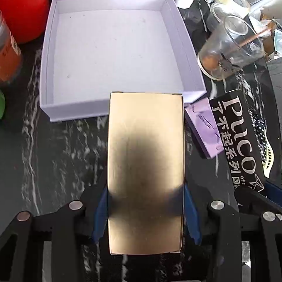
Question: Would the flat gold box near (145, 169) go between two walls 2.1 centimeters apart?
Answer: no

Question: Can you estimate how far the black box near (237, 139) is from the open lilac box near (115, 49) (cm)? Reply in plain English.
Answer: About 24.4 centimeters, straight-line.

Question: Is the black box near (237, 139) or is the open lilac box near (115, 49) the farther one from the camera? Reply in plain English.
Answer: It would be the open lilac box.

